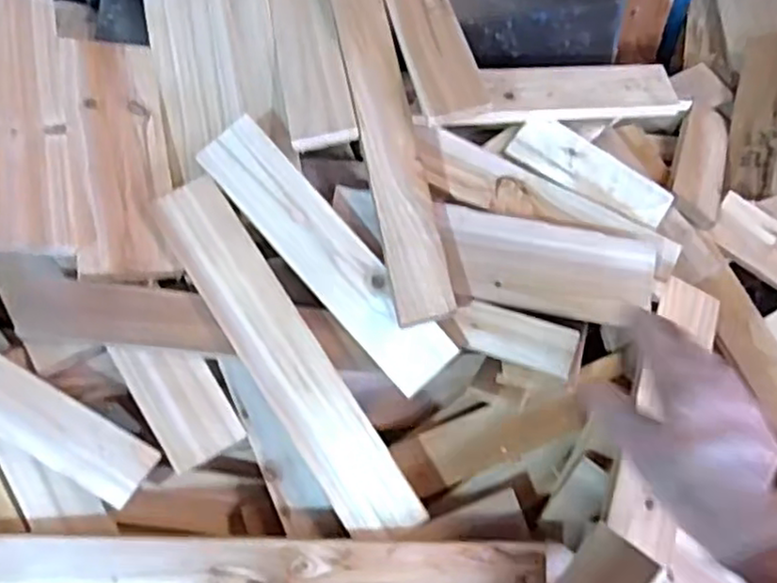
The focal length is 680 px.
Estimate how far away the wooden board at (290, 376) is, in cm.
55.9
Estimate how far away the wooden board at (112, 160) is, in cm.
59.2
